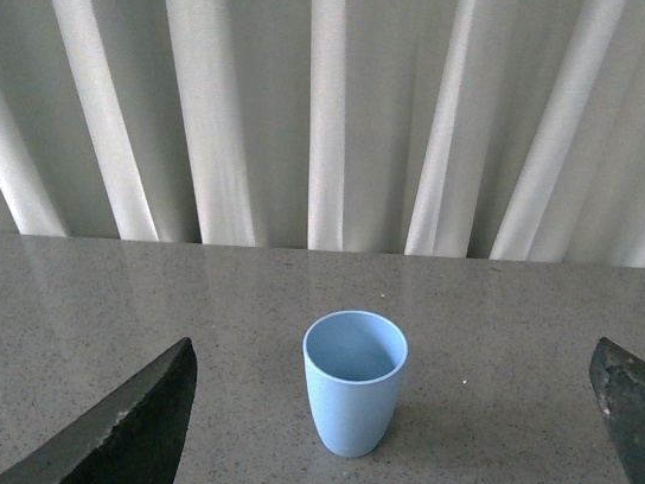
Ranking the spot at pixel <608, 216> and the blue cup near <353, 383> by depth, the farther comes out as the spot at pixel <608, 216>.
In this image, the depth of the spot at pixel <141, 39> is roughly 55.5 cm.
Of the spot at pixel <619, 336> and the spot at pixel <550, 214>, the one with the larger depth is the spot at pixel <550, 214>.
